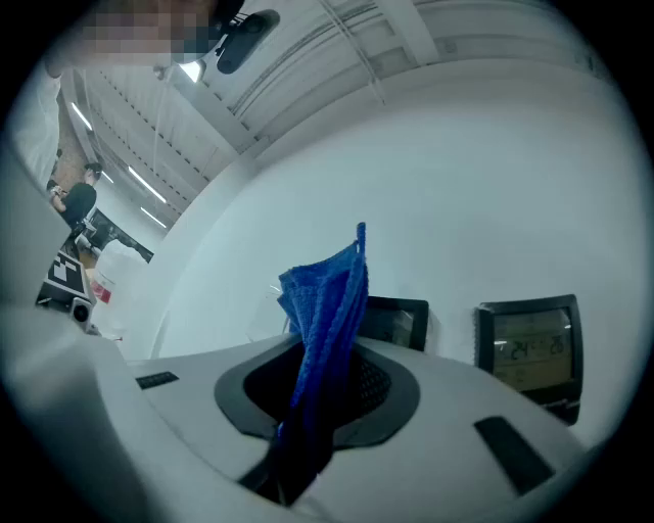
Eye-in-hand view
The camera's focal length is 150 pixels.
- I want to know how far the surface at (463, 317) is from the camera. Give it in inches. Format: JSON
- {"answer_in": 3.0}
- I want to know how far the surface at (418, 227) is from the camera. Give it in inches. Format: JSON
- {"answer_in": 4.9}
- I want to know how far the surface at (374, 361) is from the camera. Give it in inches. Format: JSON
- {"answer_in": 2.5}
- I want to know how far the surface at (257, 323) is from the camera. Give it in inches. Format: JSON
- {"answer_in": 6.8}
